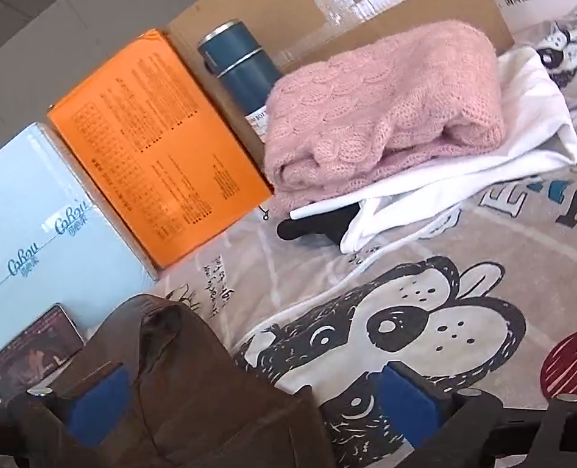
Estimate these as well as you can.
Quick check: how far is the white garment at (481, 159) from the printed tablecloth at (541, 232)? Give it in cm. Format: JSON
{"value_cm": 8.6}
dist the orange box at (152, 146) to the blue flask at (243, 67)? Give it in cm. Format: JSON
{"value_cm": 17.6}
What's the z-distance of the white garment at (481, 159) from the camera? Give it in cm. Format: JSON
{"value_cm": 28.6}
I'd like to know the distance between the pink knitted sweater at (389, 110) and the spot at pixel (29, 380). Give it in cm. Format: JSON
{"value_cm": 54.2}
From the camera, how far is the orange box at (152, 146)? Give it in cm. Format: JSON
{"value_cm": 58.7}
does the printed tablecloth at (541, 232) exceed 10 cm in distance from the camera
Format: JSON
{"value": true}
Estimate the distance from the camera to the blue flask at (243, 67). Give it in cm. Format: JSON
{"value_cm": 49.5}
